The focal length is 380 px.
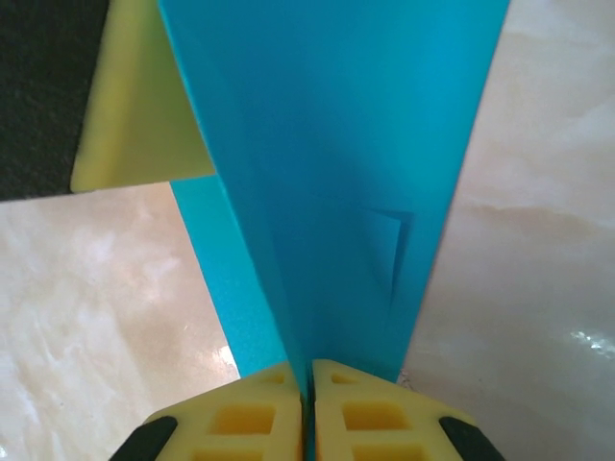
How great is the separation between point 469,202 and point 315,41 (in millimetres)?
60

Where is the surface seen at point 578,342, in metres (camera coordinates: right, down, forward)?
(0.054, 0.022, 0.075)

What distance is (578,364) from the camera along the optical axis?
0.246 feet

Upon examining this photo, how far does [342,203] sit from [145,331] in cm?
7.6

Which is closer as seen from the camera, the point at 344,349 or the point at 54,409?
the point at 344,349

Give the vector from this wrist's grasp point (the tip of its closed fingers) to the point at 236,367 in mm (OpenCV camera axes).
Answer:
(-21, 2, 14)

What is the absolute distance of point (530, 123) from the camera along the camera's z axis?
0.08 metres

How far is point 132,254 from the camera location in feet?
0.41

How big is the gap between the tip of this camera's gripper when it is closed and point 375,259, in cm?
3.3

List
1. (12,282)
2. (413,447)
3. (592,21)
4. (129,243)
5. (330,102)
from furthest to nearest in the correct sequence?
1. (12,282)
2. (129,243)
3. (330,102)
4. (592,21)
5. (413,447)

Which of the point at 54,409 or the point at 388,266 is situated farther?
the point at 54,409

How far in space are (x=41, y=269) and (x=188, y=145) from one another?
0.373ft

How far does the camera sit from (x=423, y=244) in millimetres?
90

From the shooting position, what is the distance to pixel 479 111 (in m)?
0.09

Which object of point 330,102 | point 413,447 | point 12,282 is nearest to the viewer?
point 413,447

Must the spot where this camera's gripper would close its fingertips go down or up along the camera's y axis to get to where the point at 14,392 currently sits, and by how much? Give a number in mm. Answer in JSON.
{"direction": "down", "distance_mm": 26}

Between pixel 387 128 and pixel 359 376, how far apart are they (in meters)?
0.06

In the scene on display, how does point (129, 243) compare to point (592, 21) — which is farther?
point (129, 243)

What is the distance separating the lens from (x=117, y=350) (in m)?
0.13

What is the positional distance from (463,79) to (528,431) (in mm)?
79

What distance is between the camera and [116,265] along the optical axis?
12.9 cm

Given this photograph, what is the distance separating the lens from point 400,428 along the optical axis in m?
0.07

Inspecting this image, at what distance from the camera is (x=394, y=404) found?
0.07 meters

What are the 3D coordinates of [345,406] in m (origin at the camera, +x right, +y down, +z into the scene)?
(0.007, 0.032, 0.069)

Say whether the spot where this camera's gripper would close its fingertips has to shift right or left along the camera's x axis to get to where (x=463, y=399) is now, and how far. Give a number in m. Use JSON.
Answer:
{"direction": "right", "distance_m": 0.034}

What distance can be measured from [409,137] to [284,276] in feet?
0.16

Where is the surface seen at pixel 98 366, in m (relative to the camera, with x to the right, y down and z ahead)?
(-0.072, 0.045, 0.129)
